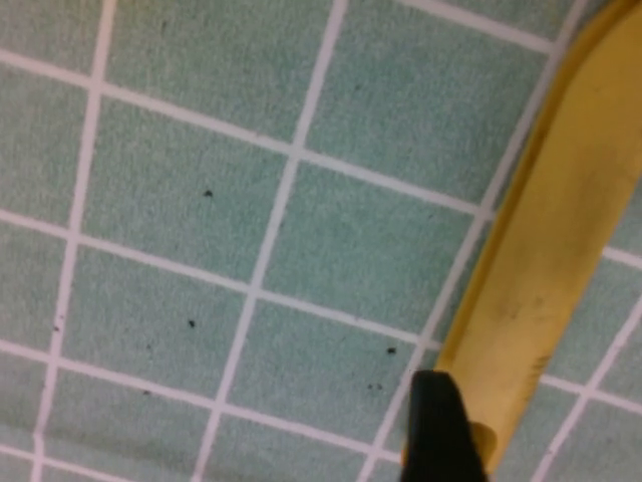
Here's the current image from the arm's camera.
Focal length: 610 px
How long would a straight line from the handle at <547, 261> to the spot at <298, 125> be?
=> roughly 0.067m
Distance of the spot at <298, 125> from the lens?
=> roughly 0.144m
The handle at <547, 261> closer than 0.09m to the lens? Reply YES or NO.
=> NO
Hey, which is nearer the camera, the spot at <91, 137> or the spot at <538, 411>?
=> the spot at <91, 137>
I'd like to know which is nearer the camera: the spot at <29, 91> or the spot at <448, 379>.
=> the spot at <448, 379>
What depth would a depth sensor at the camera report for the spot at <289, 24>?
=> roughly 0.135m
